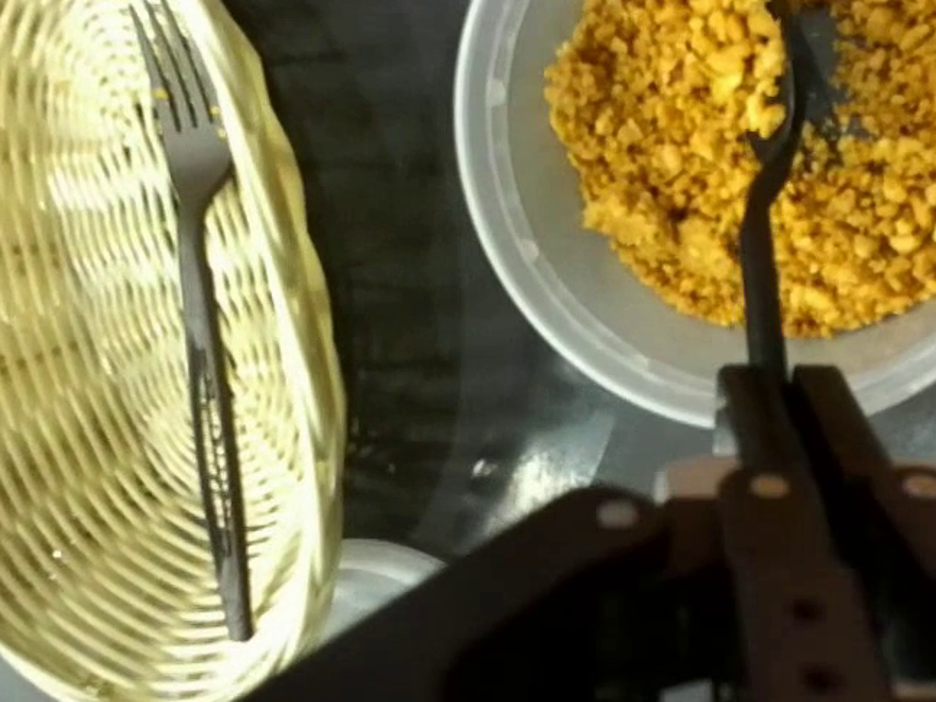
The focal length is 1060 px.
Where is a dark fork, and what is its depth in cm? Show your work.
Location: (187, 113)
Endpoints: (170, 12), (247, 543)
Apparent span = sqrt((247 - 170)**2 + (543 - 12)**2) = 537 px
Actual span ~ 14.3 cm
Depth = focal length * actual span / apparent span = 1060 * 14.3 / 537 = 28.2 cm
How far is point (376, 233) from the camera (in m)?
0.285
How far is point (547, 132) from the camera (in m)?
0.230
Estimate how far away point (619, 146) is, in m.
0.224
